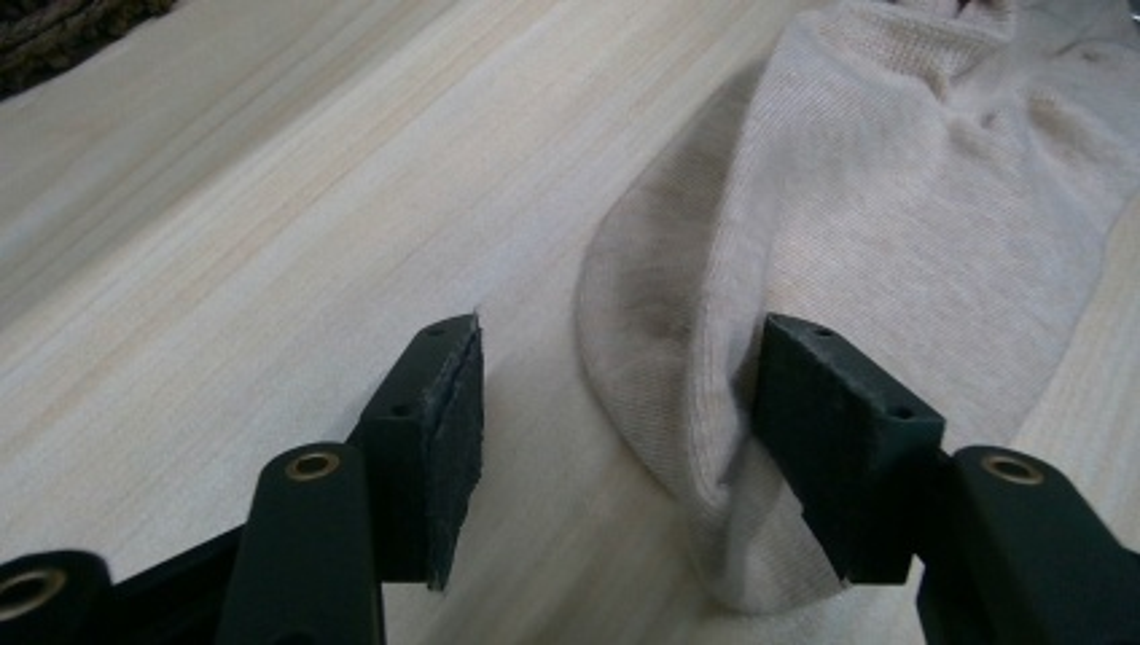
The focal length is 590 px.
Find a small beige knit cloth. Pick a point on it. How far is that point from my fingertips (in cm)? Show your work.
Where the fingertips would meet: at (619, 361), depth ≈ 11.4 cm
Small beige knit cloth: at (885, 194), depth ≈ 11.8 cm
Forward = object depth - fingertip depth = 11.8 - 11.4 = 0.4 cm
Right of the fingertips ≈ 5.4 cm
Down from the fingertips ≈ -3.4 cm
Total distance = √(forward² + right² + down²) = √(0.4² + 5.4² + (-3.4)²) = 6.4 cm
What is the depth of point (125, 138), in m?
0.13
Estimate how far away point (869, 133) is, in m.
0.12
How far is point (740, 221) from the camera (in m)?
0.10
